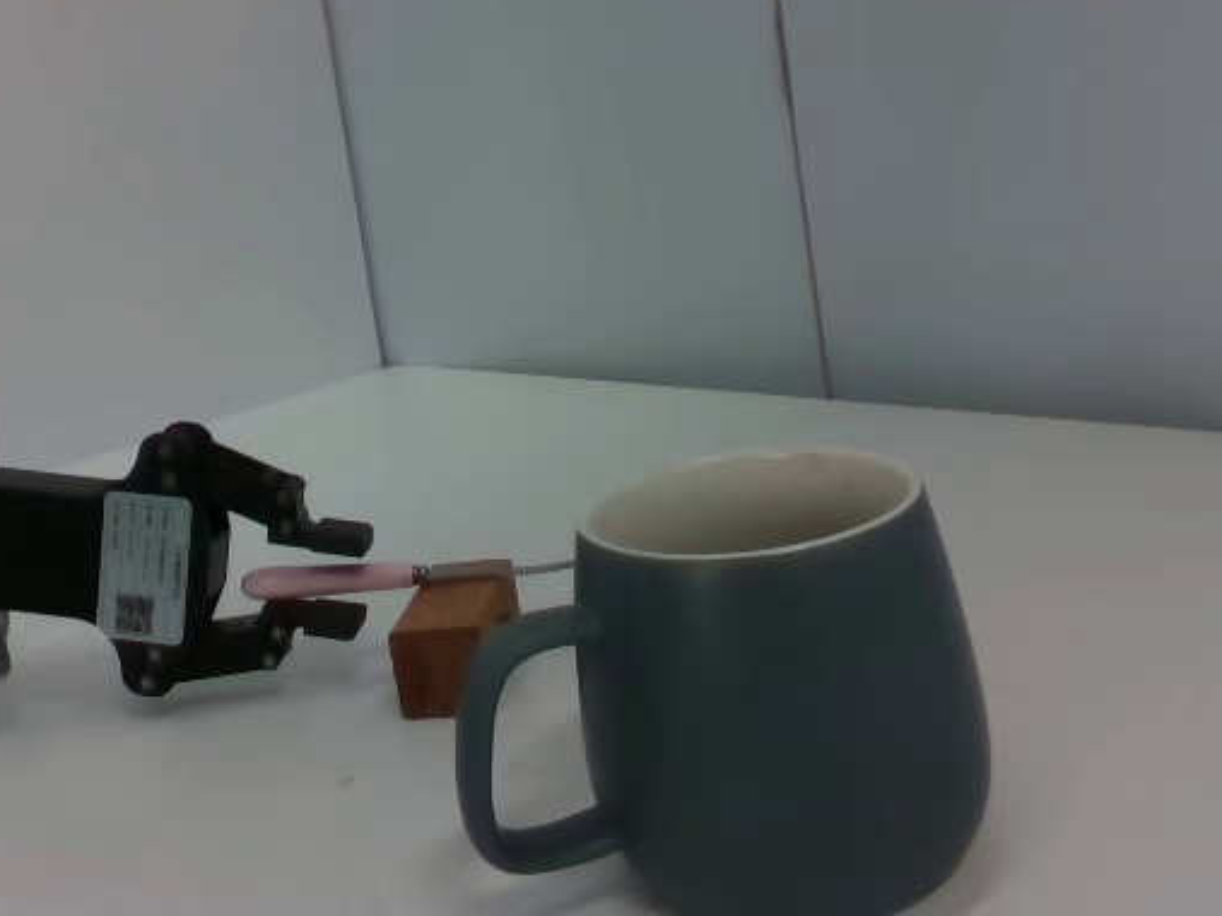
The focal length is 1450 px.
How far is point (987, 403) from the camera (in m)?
0.723
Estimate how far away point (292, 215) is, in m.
1.049
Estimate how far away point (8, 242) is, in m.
0.923
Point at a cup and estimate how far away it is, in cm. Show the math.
Position in the image: (765, 625)
Edge pixels: (468, 682), (977, 682)
Size in the image = 977 - 468 = 509 px
Physical size ≈ 11.8 cm
Depth = focal length · physical size / size in the image = 1450 · 11.8 / 509 = 33.6 cm
